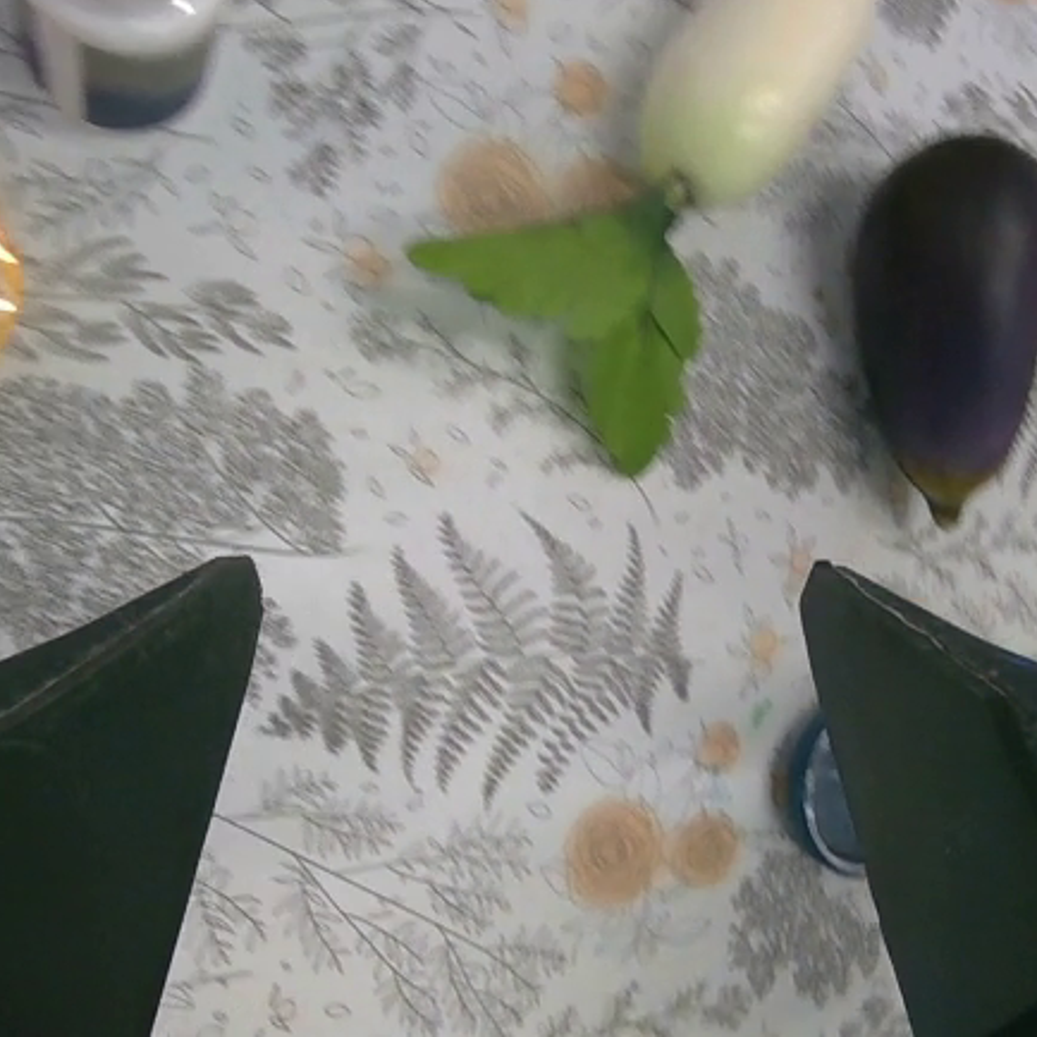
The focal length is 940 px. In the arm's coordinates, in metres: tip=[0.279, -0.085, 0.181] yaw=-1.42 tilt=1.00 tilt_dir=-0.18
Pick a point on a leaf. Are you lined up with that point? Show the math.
Leaf: pixel (631, 373)
Where the gripper would land if it went straight down: (302, 549)
Error right in the image ~ 0.112 m
Error up in the image ~ 0.062 m
Image right, in the arm's axes = (cos(yaw), sin(yaw)) = (cos(-1.42), sin(-1.42)) = (0.150, -0.989)
Image up, in the arm's axes = (-sin(yaw), cos(yaw)) = (0.989, 0.150)
Move = error right * image right + error up * image up = 0.112 * (0.150, -0.989) + 0.062 * (0.989, 0.150) = (0.078, -0.101) m
New position = tip + move = (0.279, -0.085) + (0.078, -0.101) = (0.357, -0.186) m
Distance to move = sqrt(0.078**2 + (-0.101)**2) = 0.128 m
Lined up (within 0.02 m)? 0.128 >= 0.02, so no
